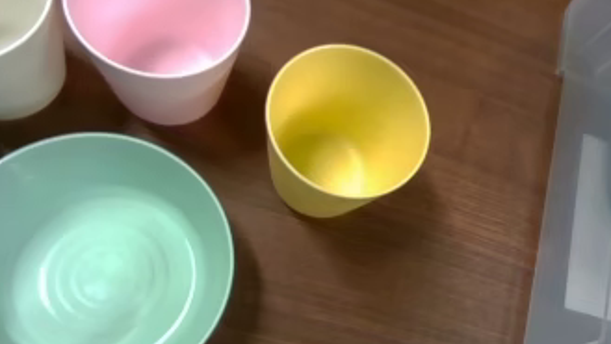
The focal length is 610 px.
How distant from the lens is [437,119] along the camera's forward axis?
0.38 metres

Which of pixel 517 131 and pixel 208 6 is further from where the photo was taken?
pixel 517 131

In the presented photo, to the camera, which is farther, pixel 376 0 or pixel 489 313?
pixel 376 0

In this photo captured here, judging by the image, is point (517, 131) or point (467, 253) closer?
point (467, 253)

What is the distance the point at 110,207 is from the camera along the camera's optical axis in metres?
0.33

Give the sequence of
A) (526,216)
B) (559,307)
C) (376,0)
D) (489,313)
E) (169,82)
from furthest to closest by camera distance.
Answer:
(376,0) > (526,216) > (489,313) > (559,307) > (169,82)

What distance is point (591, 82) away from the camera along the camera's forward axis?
34.2 cm

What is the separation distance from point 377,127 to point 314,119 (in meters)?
0.04

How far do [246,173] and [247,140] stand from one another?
20 millimetres

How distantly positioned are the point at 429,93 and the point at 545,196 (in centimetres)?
10.1

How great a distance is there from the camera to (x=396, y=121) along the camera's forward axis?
1.013 ft

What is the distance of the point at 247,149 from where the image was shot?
1.169 ft

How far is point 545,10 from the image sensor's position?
0.42 metres

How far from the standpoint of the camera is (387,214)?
0.36m

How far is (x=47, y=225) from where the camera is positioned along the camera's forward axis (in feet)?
1.06

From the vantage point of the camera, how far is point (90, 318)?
0.32m

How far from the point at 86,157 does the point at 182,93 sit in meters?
0.06

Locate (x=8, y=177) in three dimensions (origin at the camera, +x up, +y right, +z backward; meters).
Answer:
(-0.003, -0.128, -0.293)

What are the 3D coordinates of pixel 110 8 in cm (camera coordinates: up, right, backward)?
(8.0, -9.3, -31.9)

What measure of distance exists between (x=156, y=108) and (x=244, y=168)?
6.0 cm

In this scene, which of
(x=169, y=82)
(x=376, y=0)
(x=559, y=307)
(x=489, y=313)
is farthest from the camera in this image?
(x=376, y=0)

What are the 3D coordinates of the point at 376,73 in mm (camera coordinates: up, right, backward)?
(49, 36, -299)

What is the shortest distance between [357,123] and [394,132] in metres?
0.03
